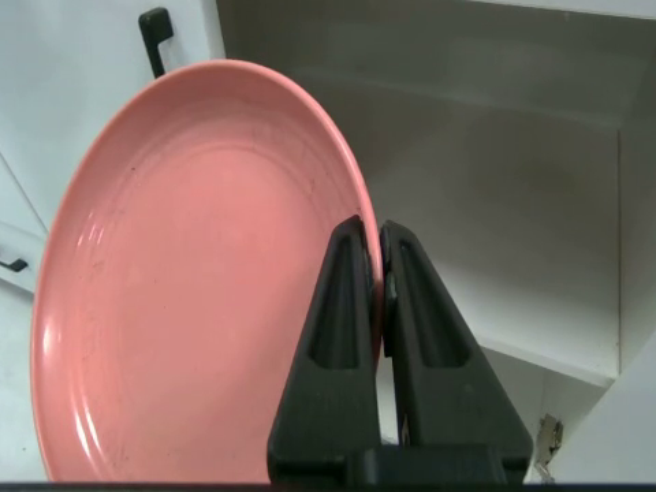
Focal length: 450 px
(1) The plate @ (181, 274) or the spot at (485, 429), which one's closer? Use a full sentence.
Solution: Out of the spot at (485, 429) and the plate @ (181, 274), closest to the camera is the spot at (485, 429).
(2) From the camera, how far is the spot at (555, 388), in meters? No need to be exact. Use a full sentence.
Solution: Relative to the camera, the spot at (555, 388) sits at a depth of 0.53 meters.
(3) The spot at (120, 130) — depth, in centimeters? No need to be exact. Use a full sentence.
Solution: Measured from the camera, the spot at (120, 130) is 18 centimeters away.
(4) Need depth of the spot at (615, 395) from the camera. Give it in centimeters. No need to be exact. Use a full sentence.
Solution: The spot at (615, 395) appears at a camera distance of 37 centimeters.
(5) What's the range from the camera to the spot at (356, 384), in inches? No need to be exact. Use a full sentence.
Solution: Relative to the camera, the spot at (356, 384) sits at a depth of 3 inches.
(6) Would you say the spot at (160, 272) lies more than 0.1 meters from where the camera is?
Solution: yes
